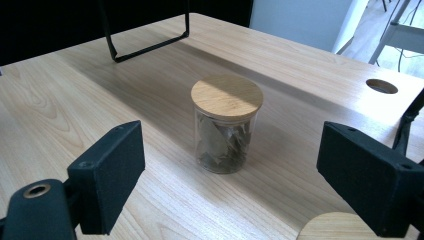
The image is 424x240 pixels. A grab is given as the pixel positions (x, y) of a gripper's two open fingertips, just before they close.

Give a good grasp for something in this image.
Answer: [[181, 113], [267, 121]]

